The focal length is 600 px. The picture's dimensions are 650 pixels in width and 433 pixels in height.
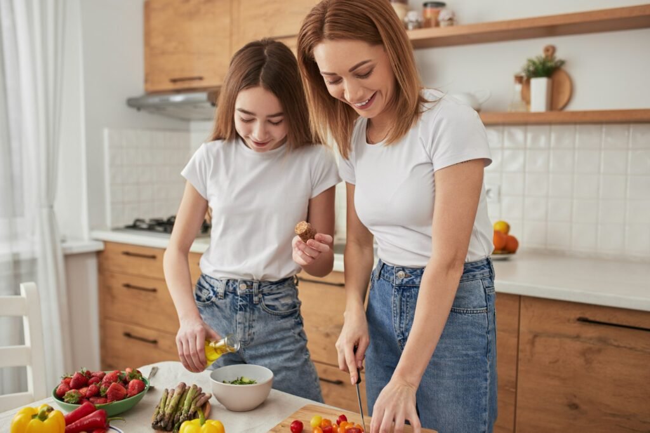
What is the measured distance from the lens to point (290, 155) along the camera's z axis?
1.44m

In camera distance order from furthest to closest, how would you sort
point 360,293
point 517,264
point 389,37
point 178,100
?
point 178,100
point 517,264
point 360,293
point 389,37

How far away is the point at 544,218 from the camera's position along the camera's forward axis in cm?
251

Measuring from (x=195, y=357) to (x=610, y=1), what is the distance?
6.58 ft

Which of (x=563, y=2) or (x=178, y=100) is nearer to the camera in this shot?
(x=563, y=2)

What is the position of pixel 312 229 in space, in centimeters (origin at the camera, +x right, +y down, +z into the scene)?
(-2, 3, 120)

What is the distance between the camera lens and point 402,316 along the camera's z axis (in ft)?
3.94

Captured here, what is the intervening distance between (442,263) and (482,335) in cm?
20

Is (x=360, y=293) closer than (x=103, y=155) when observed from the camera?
Yes

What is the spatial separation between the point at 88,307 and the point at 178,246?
1968 mm

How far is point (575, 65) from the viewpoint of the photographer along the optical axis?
93.3 inches

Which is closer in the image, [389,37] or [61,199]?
[389,37]

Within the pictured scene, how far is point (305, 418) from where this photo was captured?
109 centimetres

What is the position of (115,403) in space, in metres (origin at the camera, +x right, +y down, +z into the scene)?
(-0.39, 0.35, 1.11)

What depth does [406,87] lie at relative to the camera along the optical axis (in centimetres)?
112

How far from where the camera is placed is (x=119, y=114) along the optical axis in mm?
3254

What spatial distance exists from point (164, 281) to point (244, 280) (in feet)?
5.29

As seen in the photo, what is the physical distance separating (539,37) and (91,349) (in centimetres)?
264

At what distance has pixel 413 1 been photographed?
8.77 feet

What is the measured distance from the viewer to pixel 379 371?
50.3 inches

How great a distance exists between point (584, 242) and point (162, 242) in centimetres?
185

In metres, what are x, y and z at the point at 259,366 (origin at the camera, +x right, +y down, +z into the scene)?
(-0.14, 0.31, 1.26)

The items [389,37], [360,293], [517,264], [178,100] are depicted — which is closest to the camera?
[389,37]
